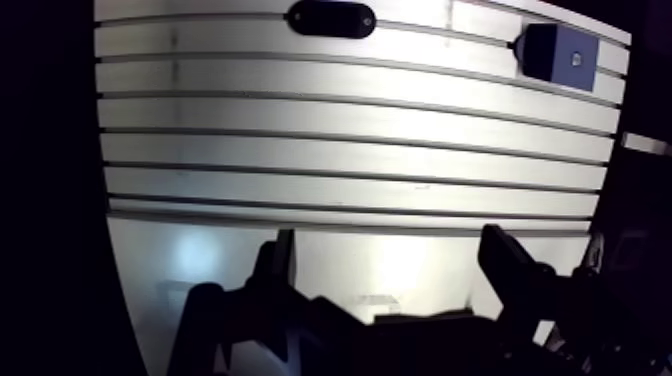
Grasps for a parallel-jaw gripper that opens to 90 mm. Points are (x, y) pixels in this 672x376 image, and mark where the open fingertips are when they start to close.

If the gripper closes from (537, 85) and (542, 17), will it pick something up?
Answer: Yes

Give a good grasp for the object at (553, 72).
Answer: [[553, 88], [560, 22]]

